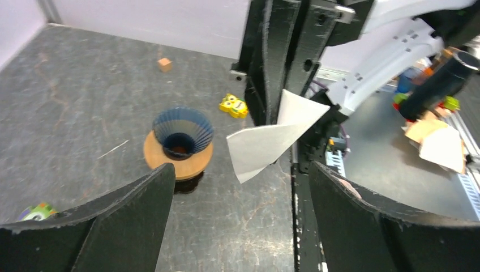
Prompt: Which way to the wooden stand seen at (191, 166) from the tool tip, left or right?
Response: Easy: left.

Prompt: How far does the wooden stand seen at (191, 166) lie from the point of view of this shot?
Response: It's about 16.5 inches away.

